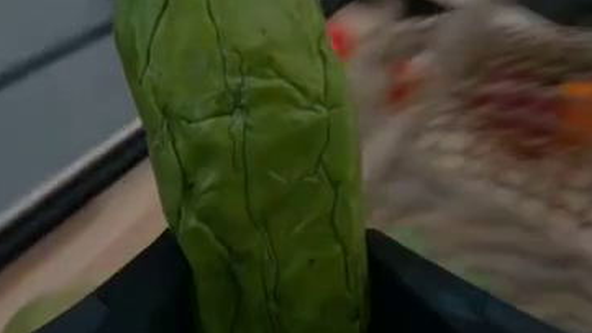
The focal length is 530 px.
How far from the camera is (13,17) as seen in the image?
1.993 metres

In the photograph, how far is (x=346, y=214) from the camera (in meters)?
0.087

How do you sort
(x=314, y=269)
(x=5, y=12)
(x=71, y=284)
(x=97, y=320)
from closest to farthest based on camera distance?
1. (x=97, y=320)
2. (x=314, y=269)
3. (x=71, y=284)
4. (x=5, y=12)

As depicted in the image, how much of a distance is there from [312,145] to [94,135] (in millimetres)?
1763

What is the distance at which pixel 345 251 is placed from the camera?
3.44 inches

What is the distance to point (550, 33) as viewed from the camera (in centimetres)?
37.4

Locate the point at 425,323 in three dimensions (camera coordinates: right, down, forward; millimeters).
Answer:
(18, 22, 77)

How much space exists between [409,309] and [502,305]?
0.042 ft

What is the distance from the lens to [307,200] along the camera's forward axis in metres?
0.085

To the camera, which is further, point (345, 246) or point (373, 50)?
point (373, 50)

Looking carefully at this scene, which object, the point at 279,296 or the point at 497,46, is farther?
the point at 497,46

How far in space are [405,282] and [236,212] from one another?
0.092 feet

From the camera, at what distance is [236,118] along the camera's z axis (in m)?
0.082

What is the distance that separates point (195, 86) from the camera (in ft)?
0.270

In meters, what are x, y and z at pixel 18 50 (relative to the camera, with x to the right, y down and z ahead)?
(-1.037, -0.436, 1.870)

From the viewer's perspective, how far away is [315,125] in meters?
0.083

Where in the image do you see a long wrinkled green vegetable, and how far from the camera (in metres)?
[245, 112], 0.082 metres

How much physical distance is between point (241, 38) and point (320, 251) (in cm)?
3.6
